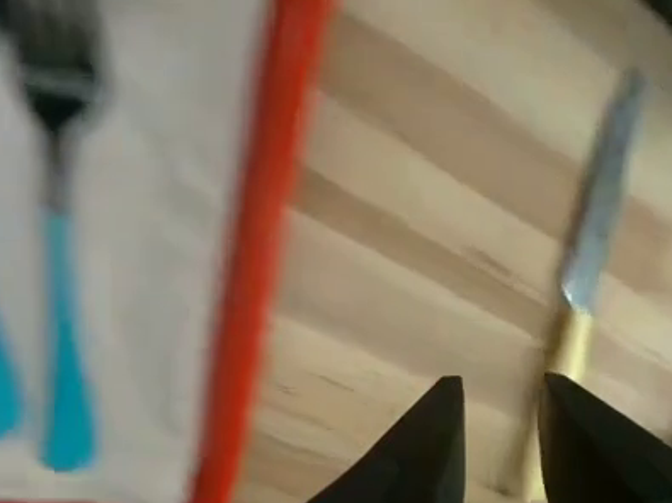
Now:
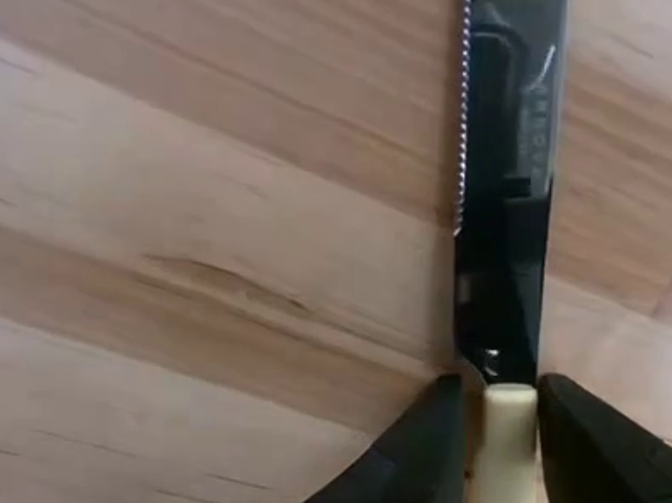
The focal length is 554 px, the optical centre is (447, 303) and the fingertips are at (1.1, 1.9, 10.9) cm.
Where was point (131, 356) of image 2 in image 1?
[445, 286]
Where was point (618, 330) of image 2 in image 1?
[621, 294]
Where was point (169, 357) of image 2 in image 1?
[458, 289]
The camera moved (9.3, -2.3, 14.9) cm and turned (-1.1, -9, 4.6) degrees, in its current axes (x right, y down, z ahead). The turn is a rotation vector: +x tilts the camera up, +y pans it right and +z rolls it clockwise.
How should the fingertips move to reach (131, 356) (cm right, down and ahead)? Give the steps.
In image 1: (445, 286)
Lens distortion: small
With the camera's turn undone = (445, 286) rotated by (1.1, 9, -4.6) degrees = (531, 272)
Shift in x = 531 - 131 = 400 px
Pixels from centre = 531 - 447 = 84 px
Depth = (focal length * move right - pixels from centre * move ahead) / shift = (554 * 9.3 - 84 * 14.9) / 400 = (5152.2 - 1251.6) / 400 = 3900.6 / 400 = 9.8 cm
Right of the camera = (x - centre x) * depth / focal length = (131 - 447) * 9.8 / 554 = -5.6 cm
Down from the camera = (y - centre y) * depth / focal length = (356 - 303) * 9.8 / 554 = 0.9 cm
Offset = (right, down, depth) - fingertips = (-5.6, 0.9, 9.8) - (1.1, 1.9, 10.9) = (-6.7, -1.0, -1.1) cm
Would closing now pinch that exact spot? no
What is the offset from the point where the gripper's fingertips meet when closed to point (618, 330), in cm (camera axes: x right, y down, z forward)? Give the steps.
In image 1: (621, 294)
Lens distortion: small
With the camera's turn undone = (621, 294) rotated by (1.1, 9, -4.6) degrees = (721, 264)
Shift in x = 721 - 618 = 103 px
Pixels from centre = 721 - 447 = 274 px
Depth = (focal length * move right - pixels from centre * move ahead) / shift = (554 * 9.3 - 274 * 14.9) / 103 = (5152.2 - 4082.6) / 103 = 1069.6 / 103 = 10.4 cm
Right of the camera = (x - centre x) * depth / focal length = (618 - 447) * 10.4 / 554 = 3.2 cm
Down from the camera = (y - centre y) * depth / focal length = (330 - 303) * 10.4 / 554 = 0.5 cm
Offset = (right, down, depth) - fingertips = (3.2, 0.5, 10.4) - (1.1, 1.9, 10.9) = (2.1, -1.4, -0.5) cm
Would closing now pinch that exact spot? maybe
